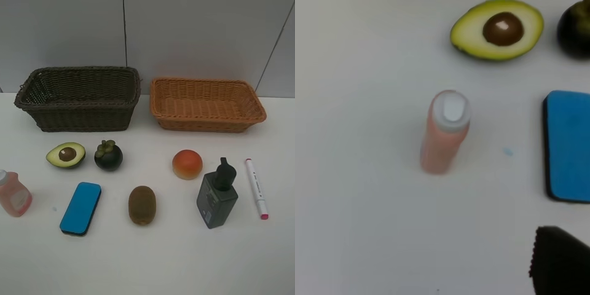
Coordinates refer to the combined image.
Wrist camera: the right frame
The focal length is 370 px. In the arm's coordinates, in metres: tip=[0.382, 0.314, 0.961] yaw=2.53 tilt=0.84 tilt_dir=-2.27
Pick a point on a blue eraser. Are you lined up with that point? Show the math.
Blue eraser: pixel (570, 144)
Going straight down, the gripper lands at: (377, 292)
Error right in the image ~ 0.187 m
Error up in the image ~ 0.135 m
Image right, in the arm's axes = (cos(yaw), sin(yaw)) = (cos(2.53), sin(2.53)) = (-0.819, 0.574)
Image up, in the arm's axes = (-sin(yaw), cos(yaw)) = (-0.574, -0.819)
Move = error right * image right + error up * image up = 0.187 * (-0.819, 0.574) + 0.135 * (-0.574, -0.819) = (-0.231, -0.003) m
Goal = tip + move = (0.382, 0.314) + (-0.231, -0.003) = (0.151, 0.311) m
Length of the move = sqrt((-0.231)**2 + (-0.003)**2) = 0.231 m
Lined up (within 0.02 m)? 0.231 >= 0.02, so no
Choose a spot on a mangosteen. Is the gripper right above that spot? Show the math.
Mangosteen: pixel (578, 28)
Going straight down, the gripper lands at: (377, 292)
Error right in the image ~ 0.196 m
Error up in the image ~ 0.247 m
Image right, in the arm's axes = (cos(yaw), sin(yaw)) = (cos(2.53), sin(2.53)) = (-0.819, 0.574)
Image up, in the arm's axes = (-sin(yaw), cos(yaw)) = (-0.574, -0.819)
Move = error right * image right + error up * image up = 0.196 * (-0.819, 0.574) + 0.247 * (-0.574, -0.819) = (-0.302, -0.090) m
Goal = tip + move = (0.382, 0.314) + (-0.302, -0.090) = (0.080, 0.224) m
Length of the move = sqrt((-0.302)**2 + (-0.090)**2) = 0.315 m
Lined up (within 0.02 m)? 0.315 >= 0.02, so no
